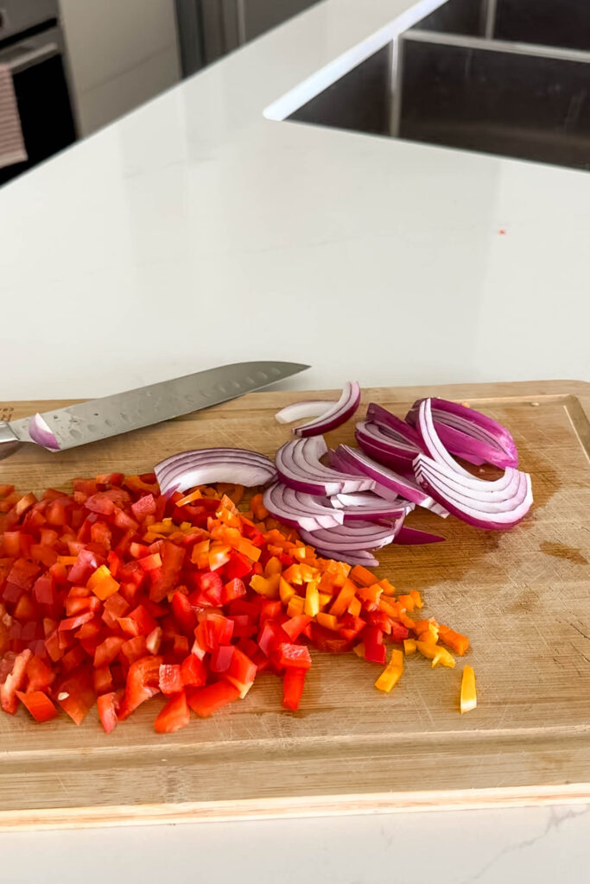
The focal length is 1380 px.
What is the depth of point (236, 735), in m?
0.664
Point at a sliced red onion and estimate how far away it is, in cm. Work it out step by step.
Pixel: (213, 469)
Edges: (155, 472), (273, 465)
Apparent span = √((273 − 155)² + (472 − 465)²) = 118 px
Physical span ≈ 6.8 cm
Distance from the camera = focal length × physical span / apparent span = 1380 × 6.8 / 118 = 79.5 cm
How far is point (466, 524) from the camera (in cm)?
77.6
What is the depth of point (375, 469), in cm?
77.8
